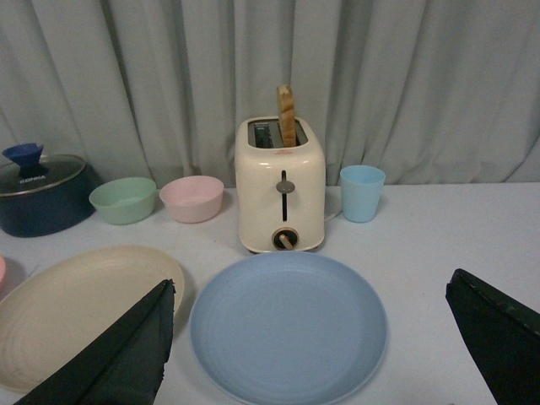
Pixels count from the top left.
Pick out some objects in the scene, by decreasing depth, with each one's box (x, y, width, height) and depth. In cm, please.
- pink bowl: [159, 176, 65, 48]; 65.9 cm
- green bowl: [89, 177, 68, 47]; 65.6 cm
- gray curtain: [0, 0, 540, 186]; 59.2 cm
- dark blue pot: [0, 155, 100, 82]; 55.5 cm
- light blue cup: [340, 165, 46, 58]; 54.1 cm
- bread slice: [278, 84, 18, 64]; 48.2 cm
- cream toaster: [235, 116, 91, 136]; 43.3 cm
- beige plate: [0, 246, 184, 146]; 41.3 cm
- blue plate: [190, 251, 197, 154]; 39.4 cm

